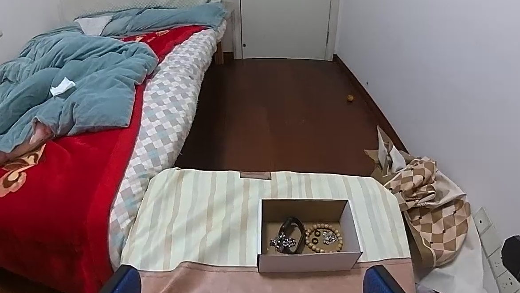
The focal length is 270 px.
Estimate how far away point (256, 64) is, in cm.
224.1
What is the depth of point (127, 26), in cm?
161.1
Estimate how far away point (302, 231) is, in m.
0.520
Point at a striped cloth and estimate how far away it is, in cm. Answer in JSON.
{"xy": [195, 215], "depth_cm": 56.4}
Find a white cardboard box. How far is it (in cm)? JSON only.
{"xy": [310, 211], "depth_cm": 53.2}
